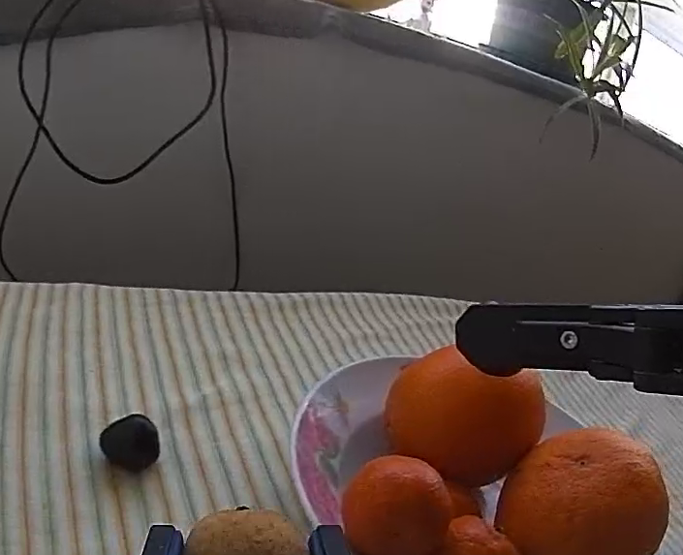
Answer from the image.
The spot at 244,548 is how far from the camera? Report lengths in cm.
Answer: The spot at 244,548 sits about 9.5 centimeters away.
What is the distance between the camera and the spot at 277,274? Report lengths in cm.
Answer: It's 61.5 centimeters away.
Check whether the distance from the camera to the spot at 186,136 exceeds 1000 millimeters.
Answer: no
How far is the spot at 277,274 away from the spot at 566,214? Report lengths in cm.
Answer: About 37.7 centimeters.
